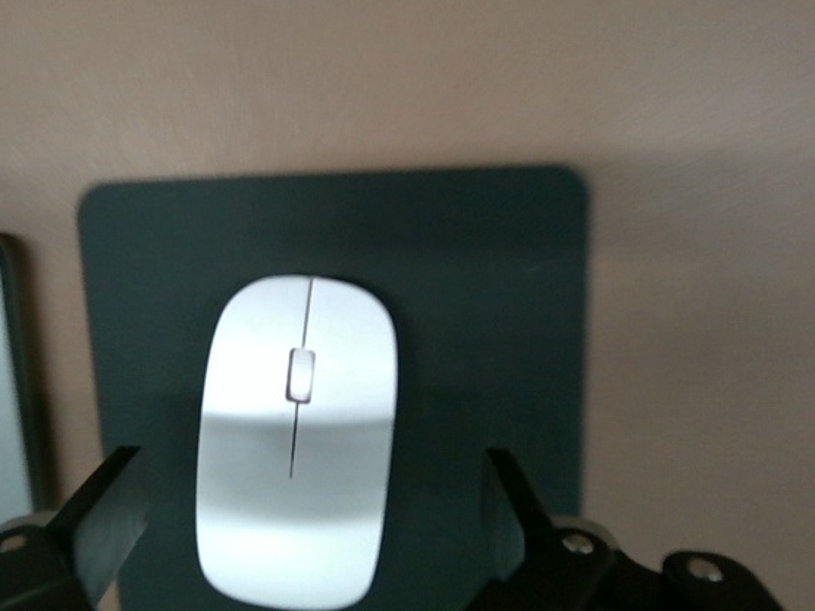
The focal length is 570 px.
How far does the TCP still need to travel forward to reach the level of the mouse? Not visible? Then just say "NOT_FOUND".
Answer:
1.1 cm
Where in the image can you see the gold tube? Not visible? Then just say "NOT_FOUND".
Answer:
NOT_FOUND
